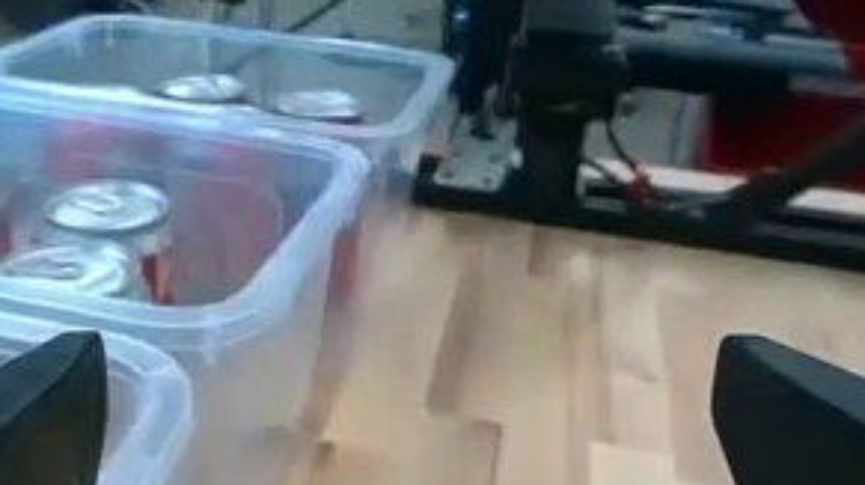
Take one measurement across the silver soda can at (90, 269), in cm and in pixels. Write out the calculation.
Real size ≈ 5.1 cm
Opposite edges: (4, 261), (141, 274)
Apparent size = √((141 - 4)² + (274 - 261)²) = 138 px
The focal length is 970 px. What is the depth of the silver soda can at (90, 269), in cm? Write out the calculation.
Depth = focal length × real size / apparent size = 970 × 5.1 / 138 = 35.8 cm
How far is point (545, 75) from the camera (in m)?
0.71
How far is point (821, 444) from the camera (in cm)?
8.7
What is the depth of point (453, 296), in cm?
63.4
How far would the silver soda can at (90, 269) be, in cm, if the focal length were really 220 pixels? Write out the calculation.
Depth = focal length × real size / apparent size = 220 × 5.1 / 138 = 8.1 cm
